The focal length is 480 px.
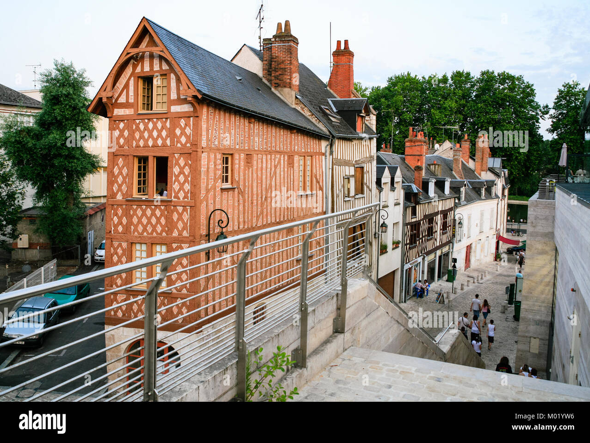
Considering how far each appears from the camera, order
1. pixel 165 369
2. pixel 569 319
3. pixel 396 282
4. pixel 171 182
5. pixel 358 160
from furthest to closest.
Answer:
pixel 396 282, pixel 358 160, pixel 171 182, pixel 569 319, pixel 165 369

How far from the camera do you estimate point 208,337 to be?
3438mm

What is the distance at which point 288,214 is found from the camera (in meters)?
15.4

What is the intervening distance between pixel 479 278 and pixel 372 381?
31.1 metres

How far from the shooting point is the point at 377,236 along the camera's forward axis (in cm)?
2166

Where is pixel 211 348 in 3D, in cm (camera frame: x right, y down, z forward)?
(-61, 92, 351)

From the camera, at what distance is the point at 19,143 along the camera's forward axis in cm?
2481

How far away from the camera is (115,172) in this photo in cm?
1298

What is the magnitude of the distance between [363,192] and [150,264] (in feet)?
61.0

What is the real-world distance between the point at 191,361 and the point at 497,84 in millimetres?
51879

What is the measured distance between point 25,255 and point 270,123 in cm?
2021

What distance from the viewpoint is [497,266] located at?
39.4 metres

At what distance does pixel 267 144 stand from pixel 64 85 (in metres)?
15.8

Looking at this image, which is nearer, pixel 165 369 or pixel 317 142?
pixel 165 369

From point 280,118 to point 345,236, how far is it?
9478 millimetres

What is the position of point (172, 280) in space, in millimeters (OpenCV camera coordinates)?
(-3213, 1546, 12589)

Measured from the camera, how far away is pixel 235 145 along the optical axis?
507 inches

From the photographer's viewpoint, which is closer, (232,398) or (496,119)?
(232,398)

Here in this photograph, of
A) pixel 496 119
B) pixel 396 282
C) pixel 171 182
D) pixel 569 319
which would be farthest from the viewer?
pixel 496 119

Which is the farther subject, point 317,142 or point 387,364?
point 317,142

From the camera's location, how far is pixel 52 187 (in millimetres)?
26264

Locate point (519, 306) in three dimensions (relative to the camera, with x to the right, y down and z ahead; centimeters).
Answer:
(1051, 398, 2245)

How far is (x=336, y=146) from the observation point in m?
18.3
